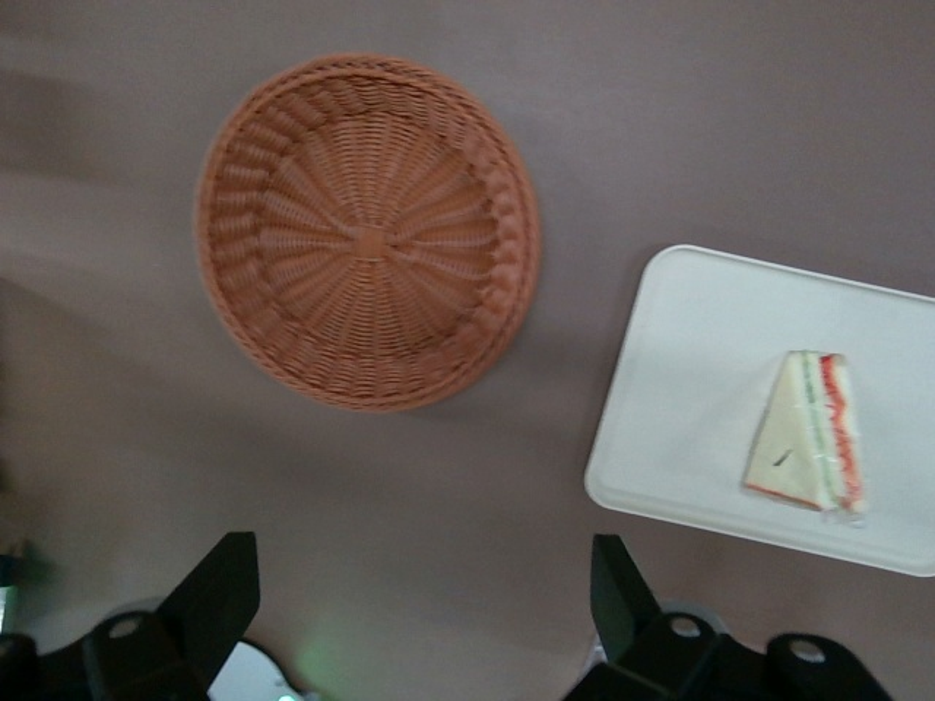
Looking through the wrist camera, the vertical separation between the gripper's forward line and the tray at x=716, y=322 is 2.6 centimetres up.
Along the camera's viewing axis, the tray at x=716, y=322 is 51.7 centimetres out.
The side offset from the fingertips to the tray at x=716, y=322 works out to 23.8 centimetres to the right.
